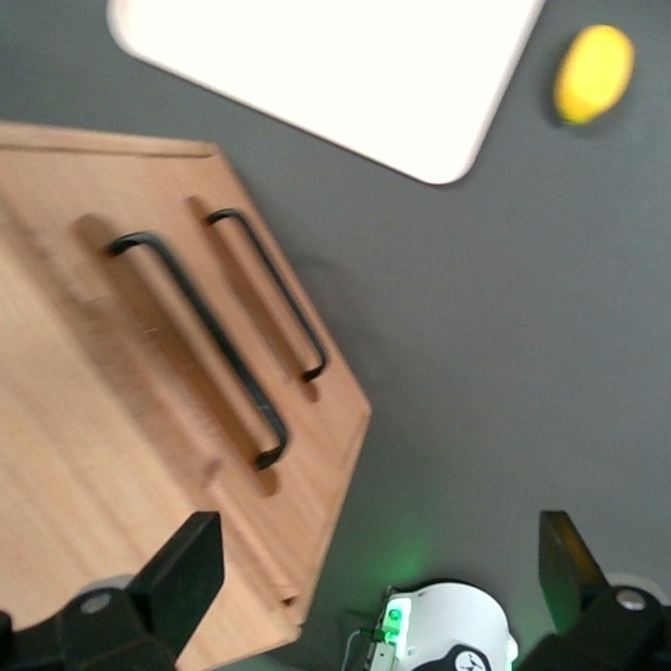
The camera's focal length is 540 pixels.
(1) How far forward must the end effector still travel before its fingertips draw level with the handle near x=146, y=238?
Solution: Around 17.3 cm forward.
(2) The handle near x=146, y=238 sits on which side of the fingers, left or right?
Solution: That's left.
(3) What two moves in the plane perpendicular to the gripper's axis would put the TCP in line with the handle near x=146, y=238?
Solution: Go 14.6 cm left and 8.9 cm up.
